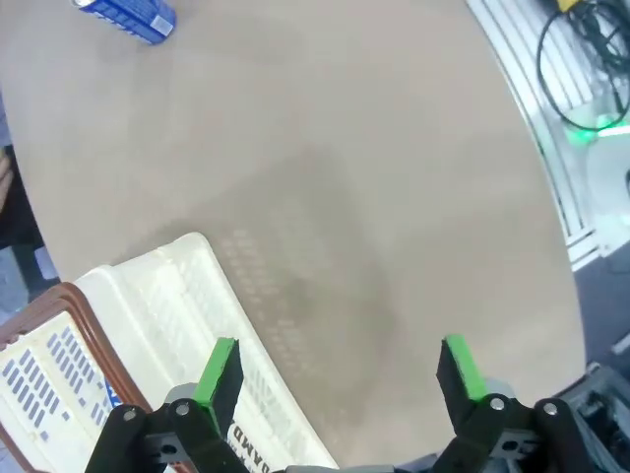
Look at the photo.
Query: Is the point at (287, 308) more distant from the camera than 60 centimetres?
[A] No [B] Yes
Result: [A] No
Query: From the camera, how far is the point at (436, 172)?
[A] 135.2 centimetres [B] 33.4 centimetres [C] 67.2 centimetres
Result: [B] 33.4 centimetres
Query: Give me the range from the camera to the point at (316, 432).
[A] 69.3 centimetres [B] 40.1 centimetres
Result: [B] 40.1 centimetres
Query: Next: the point at (556, 35) or the point at (535, 143), which is closer to the camera?
[A] the point at (556, 35) [B] the point at (535, 143)
Result: [B] the point at (535, 143)
Query: How far is the point at (485, 335) from where the picture was taken?
[A] 158.7 centimetres [B] 35.9 centimetres [C] 59.0 centimetres [D] 96.7 centimetres
Result: [B] 35.9 centimetres
